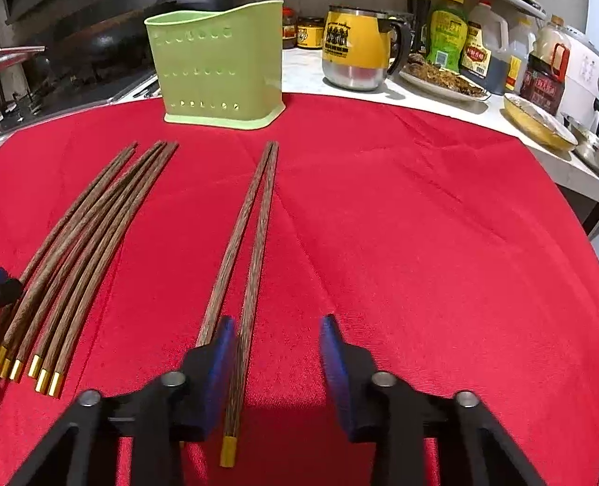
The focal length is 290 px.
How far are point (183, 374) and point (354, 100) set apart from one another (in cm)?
38.1

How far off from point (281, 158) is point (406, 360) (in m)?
0.190

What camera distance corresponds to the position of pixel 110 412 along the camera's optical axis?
0.193ft

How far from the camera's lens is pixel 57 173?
0.797 ft

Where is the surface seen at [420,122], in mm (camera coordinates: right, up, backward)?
(156, 153, -321)

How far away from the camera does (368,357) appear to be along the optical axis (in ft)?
0.297

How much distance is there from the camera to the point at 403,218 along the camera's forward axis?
0.672 ft

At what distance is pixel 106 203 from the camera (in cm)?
20.2

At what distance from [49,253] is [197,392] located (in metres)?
0.195

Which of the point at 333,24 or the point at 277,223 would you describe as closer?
the point at 277,223

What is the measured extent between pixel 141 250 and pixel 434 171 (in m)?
0.260

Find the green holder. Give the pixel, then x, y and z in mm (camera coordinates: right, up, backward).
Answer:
(222, 70), at (-72, 172, -241)

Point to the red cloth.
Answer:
(414,238)

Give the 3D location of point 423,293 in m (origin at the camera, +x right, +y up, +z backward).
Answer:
(0.077, -0.030, -0.164)

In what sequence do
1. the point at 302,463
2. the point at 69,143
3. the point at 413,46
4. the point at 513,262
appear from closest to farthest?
the point at 302,463 < the point at 513,262 < the point at 69,143 < the point at 413,46

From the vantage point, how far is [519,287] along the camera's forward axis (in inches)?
6.59

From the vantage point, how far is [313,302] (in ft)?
0.520

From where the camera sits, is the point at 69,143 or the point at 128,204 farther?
the point at 69,143

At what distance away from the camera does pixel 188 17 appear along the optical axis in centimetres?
25.2

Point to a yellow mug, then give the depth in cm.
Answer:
(355, 47), 32.9 cm
